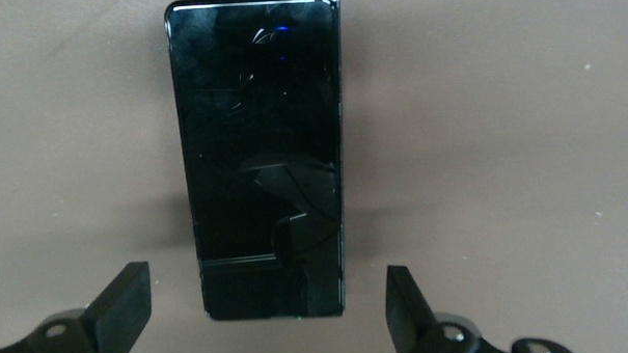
Operator: how much to move the arm left or right and up or down so it lines up with the phone seen at (256, 147)
In centimeters, please.
Robot: Correction is 0.7 cm to the left and 5.0 cm up.
Operator: For this image, determine the depth of the phone seen at (256, 147). In centimeters, please.
Robot: It's 17.1 cm away.
